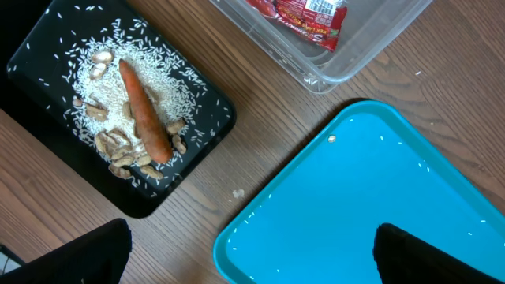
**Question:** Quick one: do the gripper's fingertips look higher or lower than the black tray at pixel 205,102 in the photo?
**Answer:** Lower.

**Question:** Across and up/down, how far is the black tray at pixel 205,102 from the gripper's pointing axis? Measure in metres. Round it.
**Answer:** Left 0.06 metres, then down 0.02 metres.

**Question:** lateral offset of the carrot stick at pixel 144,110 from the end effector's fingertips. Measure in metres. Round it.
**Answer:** Left 0.13 metres.

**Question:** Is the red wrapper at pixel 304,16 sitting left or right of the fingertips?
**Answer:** Right.

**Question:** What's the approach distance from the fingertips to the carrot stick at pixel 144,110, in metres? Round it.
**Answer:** 0.22 metres.

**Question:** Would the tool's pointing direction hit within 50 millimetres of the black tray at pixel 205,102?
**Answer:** No.

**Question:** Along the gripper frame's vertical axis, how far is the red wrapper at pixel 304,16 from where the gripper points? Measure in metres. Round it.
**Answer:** Up 0.07 metres.

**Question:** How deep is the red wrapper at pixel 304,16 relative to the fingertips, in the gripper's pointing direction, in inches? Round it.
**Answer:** 9 inches.

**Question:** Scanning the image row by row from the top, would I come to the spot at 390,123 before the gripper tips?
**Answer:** Yes.

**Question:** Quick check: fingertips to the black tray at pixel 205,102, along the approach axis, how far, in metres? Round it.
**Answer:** 0.23 metres.

